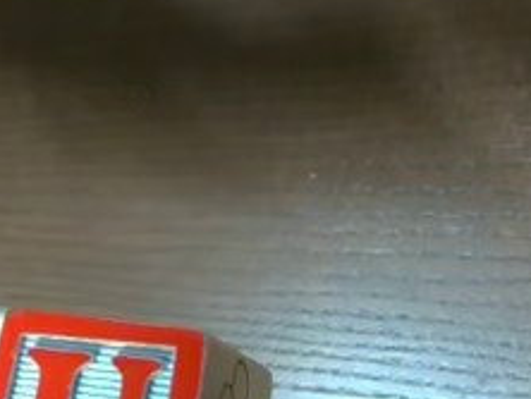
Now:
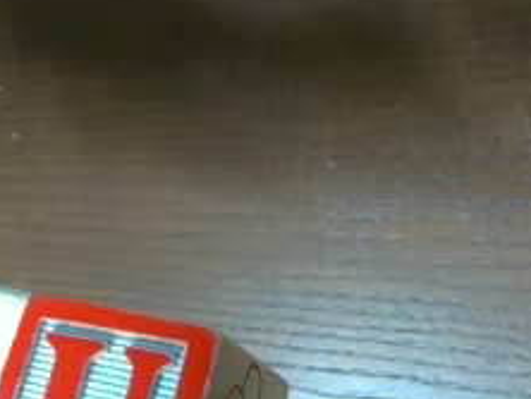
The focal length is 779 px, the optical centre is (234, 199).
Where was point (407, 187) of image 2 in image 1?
[392, 199]
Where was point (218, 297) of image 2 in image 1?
[200, 314]
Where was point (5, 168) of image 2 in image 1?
out of view
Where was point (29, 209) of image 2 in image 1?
[6, 222]
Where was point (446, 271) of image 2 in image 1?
[433, 286]
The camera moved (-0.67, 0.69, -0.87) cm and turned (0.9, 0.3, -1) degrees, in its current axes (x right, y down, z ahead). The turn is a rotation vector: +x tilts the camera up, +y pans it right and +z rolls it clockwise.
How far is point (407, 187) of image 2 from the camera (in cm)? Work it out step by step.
Match in image 1: (392, 199)
Lens distortion: small
Without the rotation = (392, 199) rotated by (-0.9, -0.3, 1) degrees = (388, 214)
Parallax in y = 214 - 187 = 27 px
Pixels from centre = 214 - 199 = 15 px
Depth = (focal length * move down - pixels from centre * move ahead) / parallax = (779 * 0.69 - 15 * (-0.87)) / 27 = (537.51 - (-13.05)) / 27 = 550.56 / 27 = 20.4 cm
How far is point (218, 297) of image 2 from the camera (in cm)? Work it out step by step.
Match in image 1: (200, 314)
Lens distortion: small
Without the rotation = (200, 314) rotated by (-0.9, -0.3, 1) degrees = (194, 326)
Parallax in y = 326 - 297 = 29 px
Pixels from centre = 326 - 199 = 127 px
Depth = (focal length * move down - pixels from centre * move ahead) / parallax = (779 * 0.69 - 127 * (-0.87)) / 29 = (537.51 - (-110.49)) / 29 = 648 / 29 = 22.3 cm
